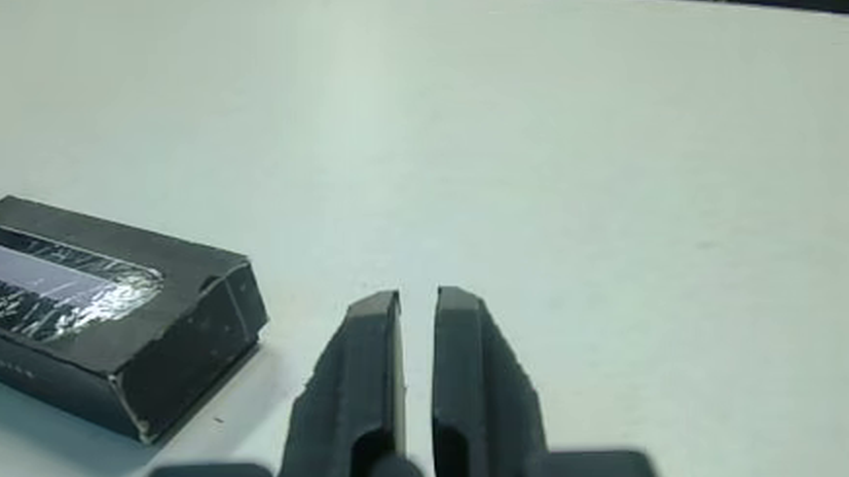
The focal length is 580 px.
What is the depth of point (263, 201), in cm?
26.7
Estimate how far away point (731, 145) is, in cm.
29.5
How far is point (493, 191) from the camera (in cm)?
26.7
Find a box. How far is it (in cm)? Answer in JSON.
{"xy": [65, 337], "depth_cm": 15.5}
